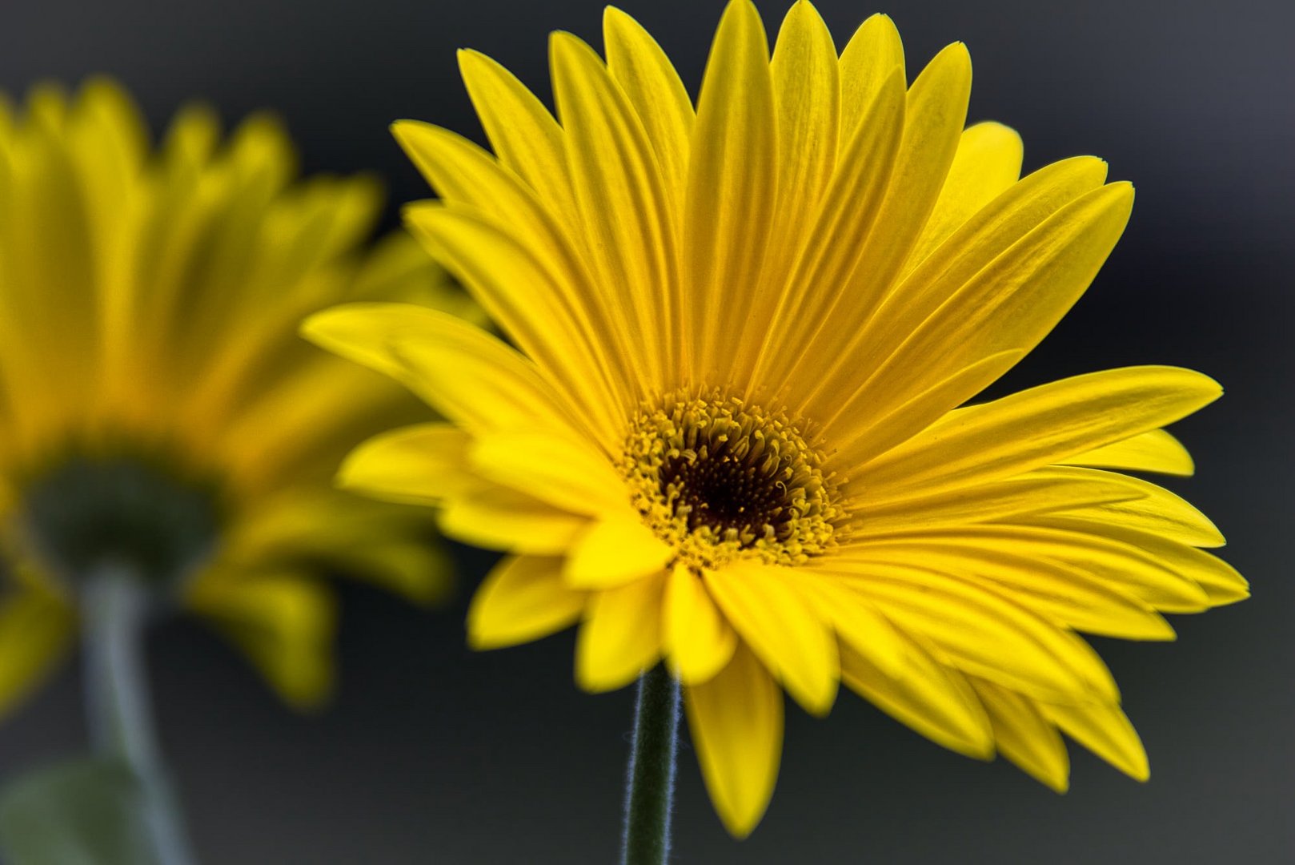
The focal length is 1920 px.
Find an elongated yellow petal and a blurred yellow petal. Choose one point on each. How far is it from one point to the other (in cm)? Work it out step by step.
Elongated yellow petal: at (891, 224), depth ≈ 17.8 cm
Blurred yellow petal: at (276, 629), depth ≈ 24.1 cm
Offset across the image ≈ 8.2 cm
Depth offset = 24.1 − 17.8 = 6.3 cm
Total distance = √(offset across the image² + depth offset²) = √(8.2² + 6.3²) = 10.3 cm
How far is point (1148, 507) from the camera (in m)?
0.172
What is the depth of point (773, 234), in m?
0.182
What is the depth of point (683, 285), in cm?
18.2
